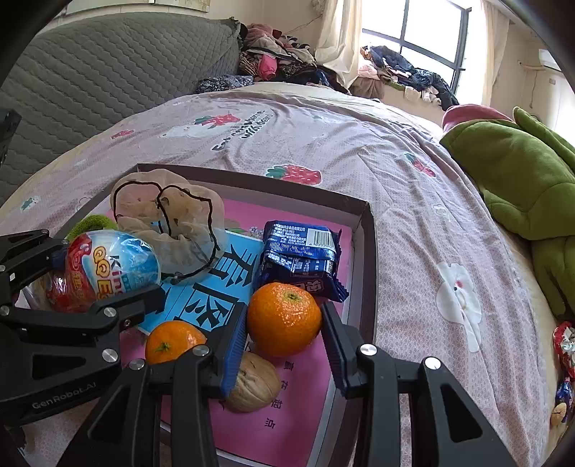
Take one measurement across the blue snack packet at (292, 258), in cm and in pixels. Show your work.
Physical size: about 5.2 cm
Edges: (262, 254), (338, 265)
Apparent size = sqrt((338 - 262)^2 + (265 - 254)^2) = 77 px
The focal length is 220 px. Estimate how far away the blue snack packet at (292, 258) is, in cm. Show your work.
Distance = focal length * physical size / apparent size = 220 * 5.2 / 77 = 14.9 cm
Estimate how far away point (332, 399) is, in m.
0.10
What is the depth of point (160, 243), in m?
0.14
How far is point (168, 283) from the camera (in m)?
0.15
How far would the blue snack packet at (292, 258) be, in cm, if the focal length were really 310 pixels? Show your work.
Distance = focal length * physical size / apparent size = 310 * 5.2 / 77 = 20.9 cm
